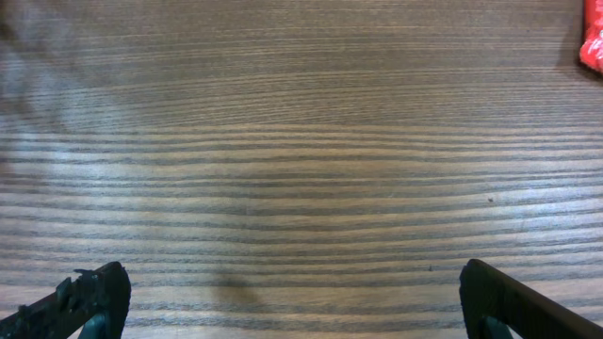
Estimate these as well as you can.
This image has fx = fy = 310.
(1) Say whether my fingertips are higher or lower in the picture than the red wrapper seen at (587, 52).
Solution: In the picture, the fingertips appear lower than the red wrapper seen at (587, 52).
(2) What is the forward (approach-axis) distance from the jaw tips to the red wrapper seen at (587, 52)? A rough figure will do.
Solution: That'd be 16 cm.
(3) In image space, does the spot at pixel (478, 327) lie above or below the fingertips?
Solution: In the image, the spot at pixel (478, 327) is below the fingertips.
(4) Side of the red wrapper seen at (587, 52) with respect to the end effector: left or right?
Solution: Looks like right.
